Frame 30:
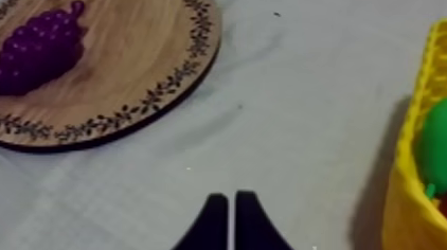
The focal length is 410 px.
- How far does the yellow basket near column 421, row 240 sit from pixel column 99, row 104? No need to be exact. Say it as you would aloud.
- Twenty-eight centimetres
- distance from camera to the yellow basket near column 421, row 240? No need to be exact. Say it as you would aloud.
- Twenty centimetres
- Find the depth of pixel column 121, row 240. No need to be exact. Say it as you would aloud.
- Twenty-eight centimetres
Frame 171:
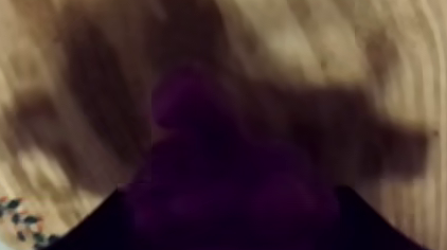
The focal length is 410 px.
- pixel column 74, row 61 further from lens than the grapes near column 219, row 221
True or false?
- True
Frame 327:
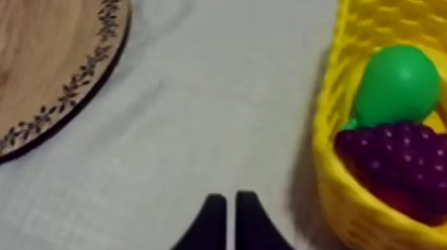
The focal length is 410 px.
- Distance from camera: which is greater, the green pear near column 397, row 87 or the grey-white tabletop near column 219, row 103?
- The grey-white tabletop
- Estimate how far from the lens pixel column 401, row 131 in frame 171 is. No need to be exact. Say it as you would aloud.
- Thirteen centimetres
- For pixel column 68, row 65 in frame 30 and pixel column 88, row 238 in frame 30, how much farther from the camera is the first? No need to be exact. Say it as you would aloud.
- Ten centimetres
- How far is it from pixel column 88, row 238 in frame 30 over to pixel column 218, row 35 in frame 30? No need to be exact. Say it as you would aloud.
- Twenty-three centimetres
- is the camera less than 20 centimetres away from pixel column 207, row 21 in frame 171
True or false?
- True
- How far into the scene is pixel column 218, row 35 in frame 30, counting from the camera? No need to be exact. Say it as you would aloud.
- Forty centimetres
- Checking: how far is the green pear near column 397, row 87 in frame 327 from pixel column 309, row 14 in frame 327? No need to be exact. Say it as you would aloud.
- Fourteen centimetres
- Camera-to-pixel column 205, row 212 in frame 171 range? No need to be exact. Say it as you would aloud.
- Ten centimetres
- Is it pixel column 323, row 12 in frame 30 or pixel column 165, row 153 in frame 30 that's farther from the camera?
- Pixel column 323, row 12 in frame 30
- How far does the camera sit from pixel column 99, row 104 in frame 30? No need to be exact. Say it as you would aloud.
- Thirty-five centimetres
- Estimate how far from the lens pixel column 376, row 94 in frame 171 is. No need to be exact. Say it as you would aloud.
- Thirteen centimetres
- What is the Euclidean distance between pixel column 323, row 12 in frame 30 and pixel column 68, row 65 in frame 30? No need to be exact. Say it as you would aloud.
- Twenty-nine centimetres
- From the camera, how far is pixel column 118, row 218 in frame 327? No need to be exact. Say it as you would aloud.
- Twenty-eight centimetres
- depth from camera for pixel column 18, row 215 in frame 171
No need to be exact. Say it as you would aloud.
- Seventeen centimetres
